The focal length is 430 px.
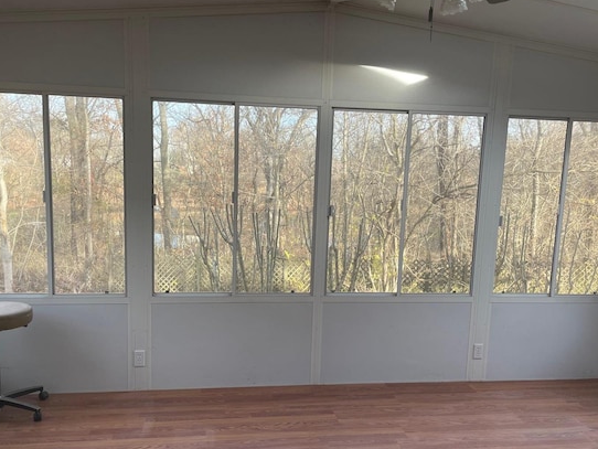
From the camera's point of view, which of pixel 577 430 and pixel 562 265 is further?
pixel 562 265

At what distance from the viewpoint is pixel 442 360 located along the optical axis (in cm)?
353

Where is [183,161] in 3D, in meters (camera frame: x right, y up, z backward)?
(-0.83, 0.45, -3.11)

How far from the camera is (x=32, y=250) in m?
3.01

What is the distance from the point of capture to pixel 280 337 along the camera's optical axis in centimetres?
331

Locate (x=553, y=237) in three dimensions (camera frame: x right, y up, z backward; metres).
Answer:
(2.06, -0.11, -3.61)

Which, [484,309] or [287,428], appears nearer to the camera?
[287,428]

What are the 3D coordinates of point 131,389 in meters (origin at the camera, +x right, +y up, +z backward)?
(-1.25, -1.24, -3.17)

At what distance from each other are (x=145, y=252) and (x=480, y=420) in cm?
260

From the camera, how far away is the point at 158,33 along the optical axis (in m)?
2.97

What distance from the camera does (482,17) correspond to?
3034mm

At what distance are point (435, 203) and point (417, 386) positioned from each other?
1.45 metres

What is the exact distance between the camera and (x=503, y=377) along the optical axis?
3616 mm

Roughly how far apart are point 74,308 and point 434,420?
263cm

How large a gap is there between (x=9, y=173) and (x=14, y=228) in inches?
15.1

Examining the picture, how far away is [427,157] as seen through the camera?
339cm

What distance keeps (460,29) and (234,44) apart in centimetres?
165

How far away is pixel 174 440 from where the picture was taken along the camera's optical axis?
101 inches

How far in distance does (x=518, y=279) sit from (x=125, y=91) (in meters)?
3.33

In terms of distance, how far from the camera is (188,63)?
3.02 metres
